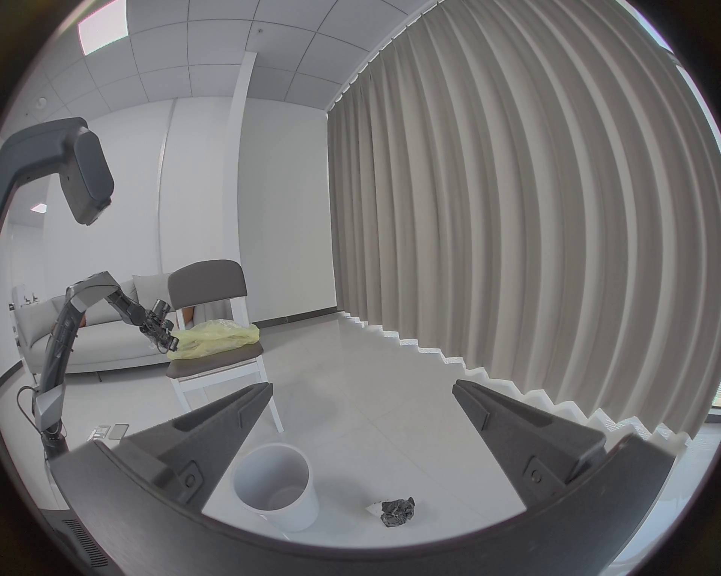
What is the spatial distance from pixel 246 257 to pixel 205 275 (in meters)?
1.287

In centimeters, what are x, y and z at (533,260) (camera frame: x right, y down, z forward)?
(80.7, -13.0, 71.8)

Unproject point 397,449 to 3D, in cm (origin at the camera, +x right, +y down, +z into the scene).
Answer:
(14.9, 64.8, 64.0)

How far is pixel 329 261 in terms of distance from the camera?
8.242 feet

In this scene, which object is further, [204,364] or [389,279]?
[389,279]

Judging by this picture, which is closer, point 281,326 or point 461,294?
point 461,294

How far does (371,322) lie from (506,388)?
1.350m

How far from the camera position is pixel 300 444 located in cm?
68.0

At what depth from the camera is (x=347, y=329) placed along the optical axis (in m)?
2.016

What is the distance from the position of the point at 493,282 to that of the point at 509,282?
9.6cm

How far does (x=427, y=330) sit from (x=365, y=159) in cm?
164.6

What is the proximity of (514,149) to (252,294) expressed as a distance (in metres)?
2.507

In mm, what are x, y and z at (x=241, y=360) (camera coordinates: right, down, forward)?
(-433, 261, 619)

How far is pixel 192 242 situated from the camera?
5.307ft

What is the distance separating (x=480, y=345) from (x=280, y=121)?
317.1 cm

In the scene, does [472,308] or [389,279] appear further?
[389,279]

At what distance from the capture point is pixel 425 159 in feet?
3.855

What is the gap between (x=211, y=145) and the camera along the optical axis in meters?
1.331

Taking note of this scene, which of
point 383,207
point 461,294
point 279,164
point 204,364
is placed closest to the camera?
point 204,364

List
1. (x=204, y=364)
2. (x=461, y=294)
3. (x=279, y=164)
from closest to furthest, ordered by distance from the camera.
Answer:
(x=204, y=364), (x=461, y=294), (x=279, y=164)

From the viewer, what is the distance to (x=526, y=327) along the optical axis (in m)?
0.781

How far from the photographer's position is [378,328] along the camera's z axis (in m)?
1.997

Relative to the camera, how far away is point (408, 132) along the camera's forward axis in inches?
45.98
